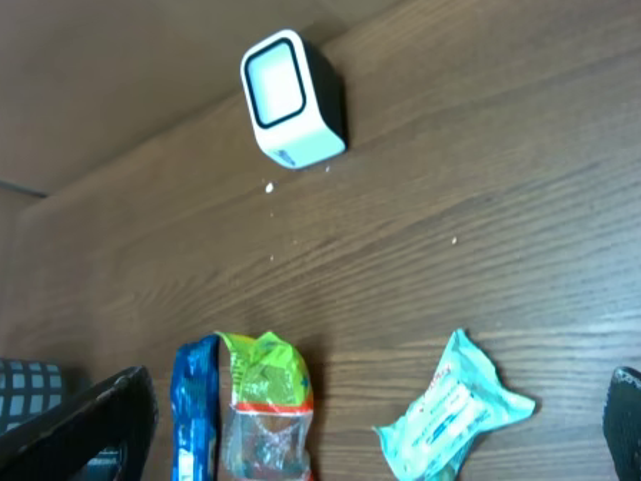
### Need to align with the packet at pixel [269, 417]: what's my horizontal and vertical correction?
Left: 10.2 cm, down: 27.3 cm

### How far should I advance the hand so its fingertips are level with the packet at pixel [269, 417]?
About 24.3 cm

